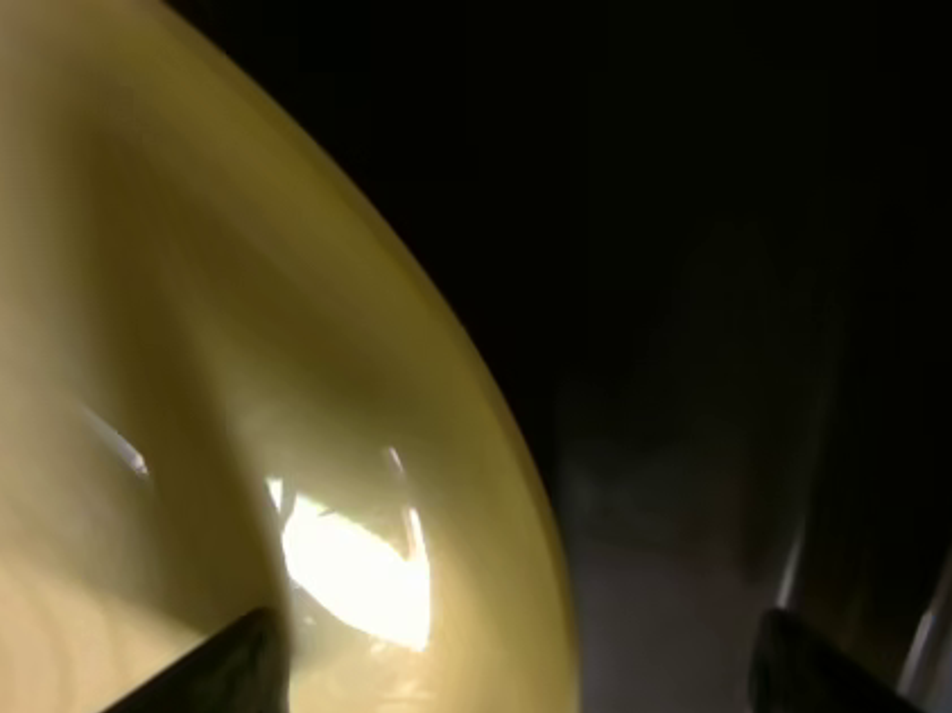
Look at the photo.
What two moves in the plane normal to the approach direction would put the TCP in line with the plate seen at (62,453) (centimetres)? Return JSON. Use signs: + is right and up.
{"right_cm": -5.1, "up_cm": 3.2}
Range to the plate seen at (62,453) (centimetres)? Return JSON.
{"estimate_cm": 8.3}
